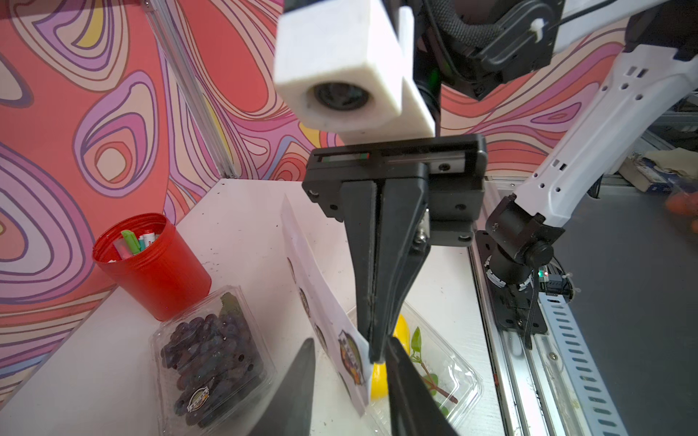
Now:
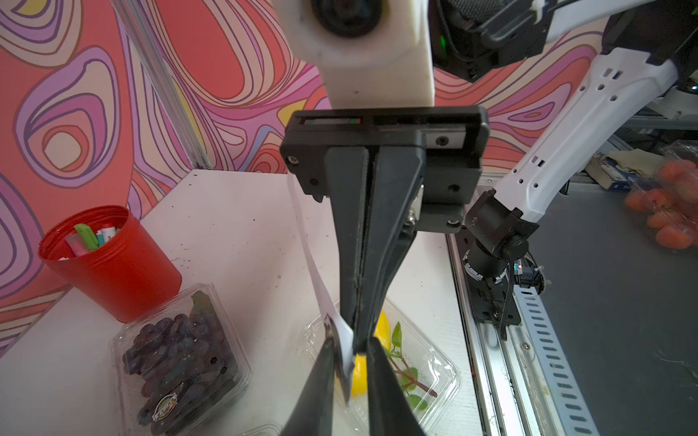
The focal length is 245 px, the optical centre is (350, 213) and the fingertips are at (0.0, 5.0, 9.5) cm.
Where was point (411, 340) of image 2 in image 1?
[431, 346]
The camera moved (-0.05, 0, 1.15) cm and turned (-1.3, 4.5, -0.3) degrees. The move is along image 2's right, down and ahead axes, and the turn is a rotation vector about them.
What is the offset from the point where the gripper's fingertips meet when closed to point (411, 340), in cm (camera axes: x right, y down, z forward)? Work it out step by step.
Match in image 1: (431, 346)
Lens distortion: small
Without the rotation = (431, 346) rotated by (1.3, -4.5, 0.3) degrees = (409, 336)
Disparity in y = 336 - 340 = -4 px, too small to triangulate
Estimated depth ≈ 32.1 cm
Right of the camera ≈ 8.0 cm
Down from the camera ≈ 15.7 cm
Offset = (right, down, depth) - fingertips = (8.0, 15.7, 32.1) - (0.0, 5.0, 9.5) = (8.0, 10.7, 22.6) cm
Would closing now pinch that exact spot? no
